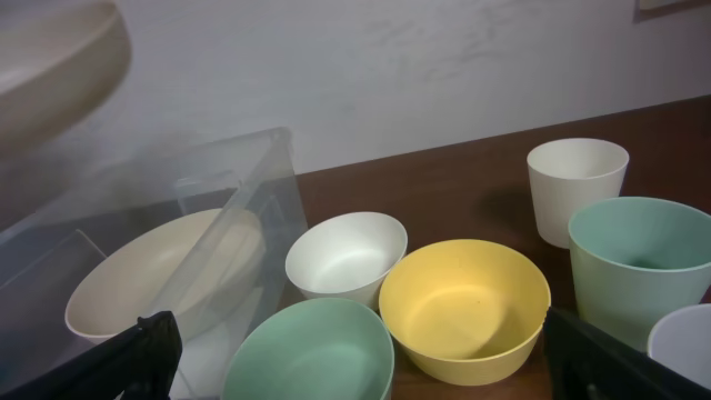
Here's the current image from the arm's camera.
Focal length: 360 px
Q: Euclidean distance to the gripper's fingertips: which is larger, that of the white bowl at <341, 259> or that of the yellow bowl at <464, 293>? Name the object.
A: the white bowl
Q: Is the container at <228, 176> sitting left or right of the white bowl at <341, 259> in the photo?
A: left
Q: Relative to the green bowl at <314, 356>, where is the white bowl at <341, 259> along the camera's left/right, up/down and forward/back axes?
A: 1.9 centimetres to the right, 6.2 centimetres up and 10.4 centimetres forward
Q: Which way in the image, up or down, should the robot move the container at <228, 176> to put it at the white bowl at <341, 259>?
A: down
